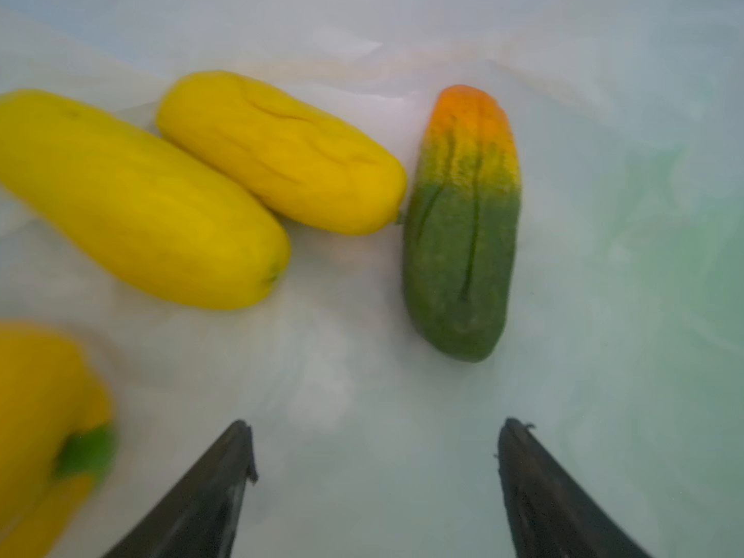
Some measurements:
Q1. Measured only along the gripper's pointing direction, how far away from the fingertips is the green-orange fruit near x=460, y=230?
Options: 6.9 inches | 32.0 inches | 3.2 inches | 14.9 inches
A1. 3.2 inches

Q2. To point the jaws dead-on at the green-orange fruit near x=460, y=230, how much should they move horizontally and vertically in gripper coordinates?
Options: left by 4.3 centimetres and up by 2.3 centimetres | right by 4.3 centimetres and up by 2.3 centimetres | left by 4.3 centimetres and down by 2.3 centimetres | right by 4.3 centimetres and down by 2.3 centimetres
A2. right by 4.3 centimetres and up by 2.3 centimetres

